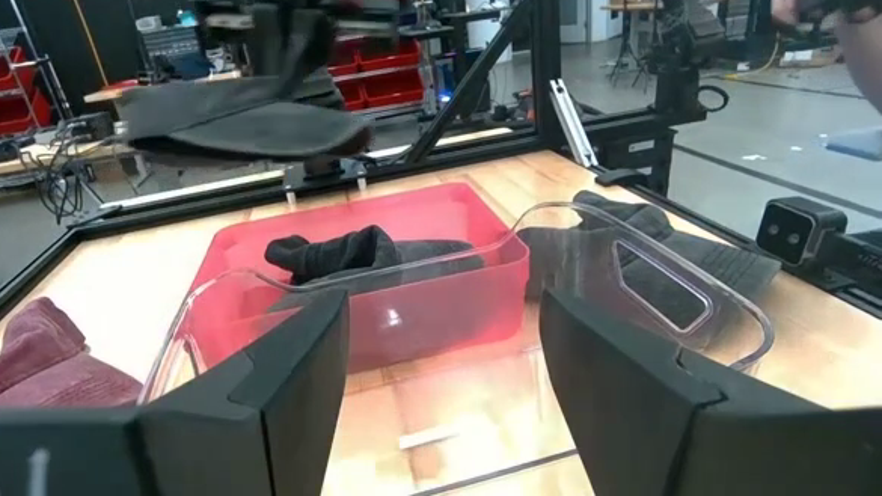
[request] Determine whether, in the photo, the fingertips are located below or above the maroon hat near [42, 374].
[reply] Above
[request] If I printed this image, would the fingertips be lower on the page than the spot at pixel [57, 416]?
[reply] No
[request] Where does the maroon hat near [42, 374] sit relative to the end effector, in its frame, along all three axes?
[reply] Left: 271 millimeters, down: 162 millimeters and forward: 194 millimeters
